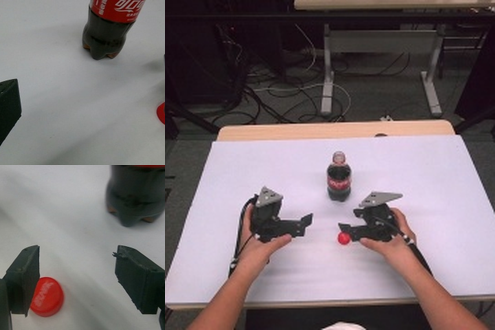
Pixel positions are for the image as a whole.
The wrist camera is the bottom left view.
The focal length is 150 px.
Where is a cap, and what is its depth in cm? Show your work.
Position in the image: (47, 295)
Opposite edges: (43, 316), (54, 279)
Span in pixels = √((54 - 43)² + (316 - 279)²) = 39 px
Real span ≈ 3.0 cm
Depth = focal length × real span / span in pixels = 150 × 3.0 / 39 = 11.5 cm
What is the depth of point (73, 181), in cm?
21.9
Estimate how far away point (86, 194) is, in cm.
19.8
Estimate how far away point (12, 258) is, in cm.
15.5
